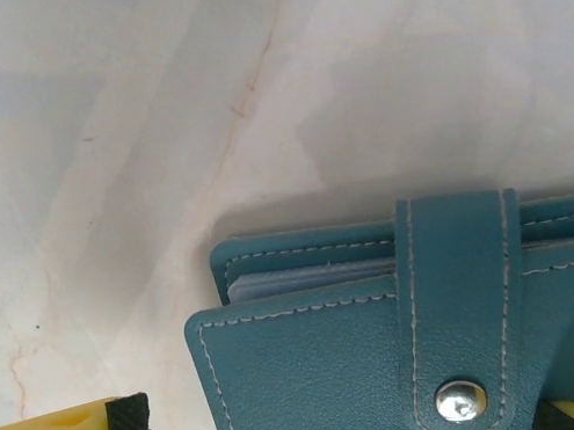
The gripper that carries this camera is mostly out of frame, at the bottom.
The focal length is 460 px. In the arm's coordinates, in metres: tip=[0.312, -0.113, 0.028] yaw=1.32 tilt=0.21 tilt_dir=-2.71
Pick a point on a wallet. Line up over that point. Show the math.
Wallet: pixel (348, 363)
Where the gripper would land: (340, 421)
Error right in the image ≈ 0.002 m
Error up in the image ≈ 0.014 m
Image right, in the arm's axes = (cos(yaw), sin(yaw)) = (cos(1.32), sin(1.32)) = (0.248, 0.969)
Image up, in the arm's axes = (-sin(yaw), cos(yaw)) = (-0.969, 0.248)
Move = error right × image right + error up × image up = 0.002 × (0.248, 0.969) + 0.014 × (-0.969, 0.248) = (-0.013, 0.005) m
Goal = tip + move = (0.312, -0.113) + (-0.013, 0.005) = (0.299, -0.108) m
Length of the move = √((-0.013)² + 0.005²) = 0.014 m
Lined up before the move (within 0.02 m)? 0.014 < 0.02, so yes
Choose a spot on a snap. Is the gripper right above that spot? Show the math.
Snap: pixel (459, 401)
Where the gripper would land: (340, 421)
Error right in the image ≈ 0.024 m
Error up in the image ≈ 0.008 m
Image right, in the arm's axes = (cos(yaw), sin(yaw)) = (cos(1.32), sin(1.32)) = (0.248, 0.969)
Image up, in the arm's axes = (-sin(yaw), cos(yaw)) = (-0.969, 0.248)
Move = error right × image right + error up × image up = 0.024 × (0.248, 0.969) + 0.008 × (-0.969, 0.248) = (-0.002, 0.025) m
Goal = tip + move = (0.312, -0.113) + (-0.002, 0.025) = (0.310, -0.088) m
Length of the move = √((-0.002)² + 0.025²) = 0.025 m
Lined up (within 0.02 m)? 0.025 ≥ 0.02, so no
